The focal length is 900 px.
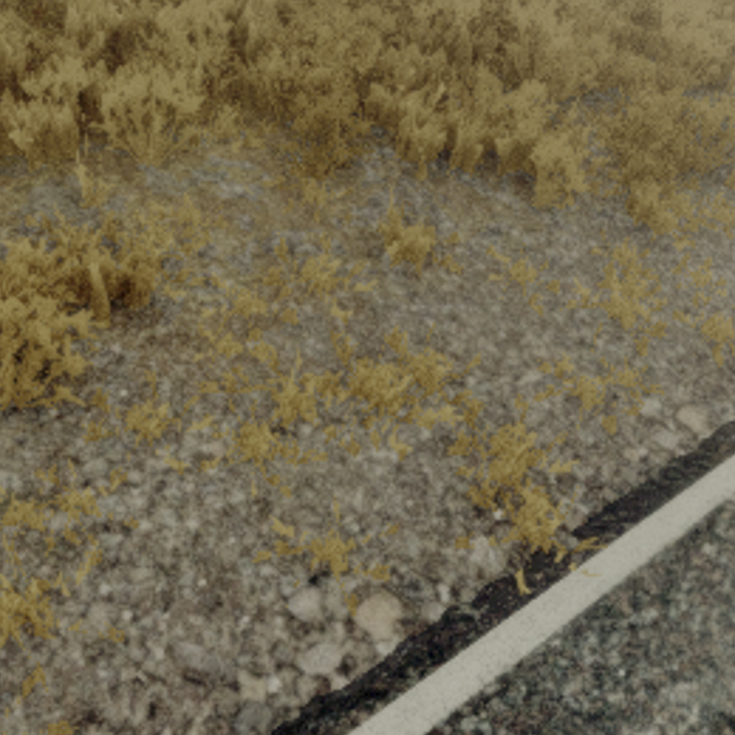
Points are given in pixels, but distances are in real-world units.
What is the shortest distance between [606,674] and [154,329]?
2670 millimetres

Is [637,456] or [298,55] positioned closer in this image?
[637,456]

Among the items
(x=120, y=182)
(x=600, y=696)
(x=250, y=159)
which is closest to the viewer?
(x=600, y=696)

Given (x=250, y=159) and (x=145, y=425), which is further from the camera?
(x=250, y=159)

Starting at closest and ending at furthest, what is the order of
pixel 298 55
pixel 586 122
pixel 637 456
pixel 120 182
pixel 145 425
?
pixel 145 425
pixel 637 456
pixel 120 182
pixel 298 55
pixel 586 122

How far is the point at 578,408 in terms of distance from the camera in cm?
509

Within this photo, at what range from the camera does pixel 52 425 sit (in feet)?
14.0

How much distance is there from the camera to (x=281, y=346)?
485cm

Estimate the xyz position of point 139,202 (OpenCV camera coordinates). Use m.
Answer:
(-1.23, -0.96, 5.27)

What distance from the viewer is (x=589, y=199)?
21.2 ft

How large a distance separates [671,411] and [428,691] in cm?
238

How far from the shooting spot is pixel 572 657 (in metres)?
3.94

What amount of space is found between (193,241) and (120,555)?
69.8 inches

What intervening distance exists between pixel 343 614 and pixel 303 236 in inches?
90.9

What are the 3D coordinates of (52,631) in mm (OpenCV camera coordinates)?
(-1117, 941, 3733)

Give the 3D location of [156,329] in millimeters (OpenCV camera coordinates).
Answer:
(-1001, -221, 4726)

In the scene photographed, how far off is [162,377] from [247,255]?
97 centimetres

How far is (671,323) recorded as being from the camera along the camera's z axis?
5.78 m

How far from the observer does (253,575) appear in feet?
13.3

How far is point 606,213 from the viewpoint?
639 centimetres

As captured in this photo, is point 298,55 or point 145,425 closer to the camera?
point 145,425

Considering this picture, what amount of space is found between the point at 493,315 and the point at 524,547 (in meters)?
1.54

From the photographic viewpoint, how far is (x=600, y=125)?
717 centimetres
